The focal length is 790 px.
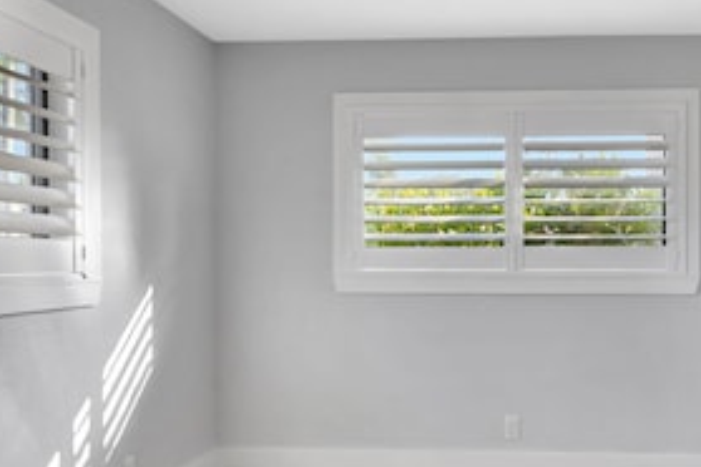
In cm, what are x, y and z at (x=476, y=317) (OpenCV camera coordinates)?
(72, 48, 442)

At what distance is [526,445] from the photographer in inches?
171

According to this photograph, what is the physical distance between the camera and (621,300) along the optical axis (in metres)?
4.24

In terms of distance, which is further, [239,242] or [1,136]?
[239,242]

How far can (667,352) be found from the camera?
4165 millimetres

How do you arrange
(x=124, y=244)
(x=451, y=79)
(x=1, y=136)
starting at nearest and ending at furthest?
(x=1, y=136)
(x=124, y=244)
(x=451, y=79)

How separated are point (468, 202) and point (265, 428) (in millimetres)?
1754

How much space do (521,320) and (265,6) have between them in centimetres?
211

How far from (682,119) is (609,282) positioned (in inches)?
39.2

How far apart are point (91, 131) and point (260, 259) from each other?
146 centimetres

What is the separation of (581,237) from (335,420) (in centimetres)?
175

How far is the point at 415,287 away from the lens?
4486 millimetres

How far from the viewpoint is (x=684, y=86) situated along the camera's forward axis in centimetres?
422

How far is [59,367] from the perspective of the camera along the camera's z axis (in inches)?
127

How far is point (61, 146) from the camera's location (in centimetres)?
326

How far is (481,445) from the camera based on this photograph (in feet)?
14.4

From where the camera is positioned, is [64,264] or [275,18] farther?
[275,18]

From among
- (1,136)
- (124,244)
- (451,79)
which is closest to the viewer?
(1,136)

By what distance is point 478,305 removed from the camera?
14.5 ft

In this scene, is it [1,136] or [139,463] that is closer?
[1,136]

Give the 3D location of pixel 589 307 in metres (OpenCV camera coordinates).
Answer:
(1.34, 0.42, 4.28)

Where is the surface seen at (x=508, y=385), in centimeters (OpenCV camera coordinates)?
(91, 86, 437)

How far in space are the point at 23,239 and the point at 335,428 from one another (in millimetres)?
2141
